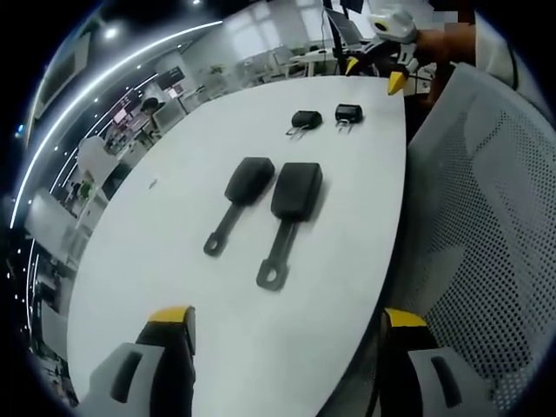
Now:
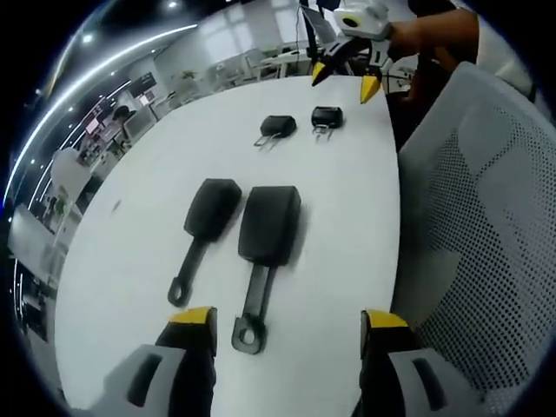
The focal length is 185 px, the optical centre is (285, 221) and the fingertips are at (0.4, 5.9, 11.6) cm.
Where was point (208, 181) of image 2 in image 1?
[246, 159]
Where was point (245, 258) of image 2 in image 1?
[275, 215]
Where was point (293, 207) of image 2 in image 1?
[316, 179]
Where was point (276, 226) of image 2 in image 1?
[302, 191]
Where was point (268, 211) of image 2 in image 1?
[296, 180]
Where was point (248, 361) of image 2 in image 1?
[268, 296]
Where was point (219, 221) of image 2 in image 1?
[255, 189]
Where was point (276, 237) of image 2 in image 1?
[302, 199]
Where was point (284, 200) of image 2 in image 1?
[309, 173]
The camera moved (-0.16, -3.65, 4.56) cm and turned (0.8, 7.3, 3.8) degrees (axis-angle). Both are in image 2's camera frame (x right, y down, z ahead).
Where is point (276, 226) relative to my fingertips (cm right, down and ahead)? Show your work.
In image 1: (302, 191)
Lens distortion: small
With the camera's turn undone = (302, 191) rotated by (-0.8, -7.3, -3.8) degrees = (276, 193)
Parallax in y = 193 - 226 = -33 px
Pixels from centre = 193 - 221 = -28 px
Depth = (focal length · move down - pixels from centre · move ahead) / parallax = (185 · (-3.65) - (-28) · 4.56) / (-33) = (-675.25 - (-127.68)) / (-33) = -547.57 / (-33) = 16.6 cm
Right of the camera = (x - centre x) · depth / focal length = (276 - 285) · 16.6 / 185 = -0.8 cm
Down from the camera = (y - centre y) · depth / focal length = (226 - 221) · 16.6 / 185 = 0.4 cm
From the fingertips = (right, down, depth) - fingertips = (-0.8, 0.4, 16.6) - (0.4, 5.9, 11.6) = (-1.2, -5.5, 5.0) cm
Between the fingers? no
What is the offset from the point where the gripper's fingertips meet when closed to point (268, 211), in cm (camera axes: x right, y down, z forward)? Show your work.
In image 1: (296, 180)
Lens distortion: small
With the camera's turn undone = (296, 180) rotated by (-0.8, -7.3, -3.8) degrees = (270, 183)
Parallax in y = 183 - 211 = -28 px
Pixels from centre = 183 - 221 = -38 px
Depth = (focal length · move down - pixels from centre · move ahead) / parallax = (185 · (-3.65) - (-38) · 4.56) / (-28) = (-675.25 - (-173.28)) / (-28) = -501.97 / (-28) = 17.9 cm
Right of the camera = (x - centre x) · depth / focal length = (268 - 285) · 17.9 / 185 = -1.6 cm
Down from the camera = (y - centre y) · depth / focal length = (211 - 221) · 17.9 / 185 = -1.0 cm
From the fingertips = (right, down, depth) - fingertips = (-1.6, -1.0, 17.9) - (0.4, 5.9, 11.6) = (-2.0, -6.9, 6.3) cm
Between the fingers? no
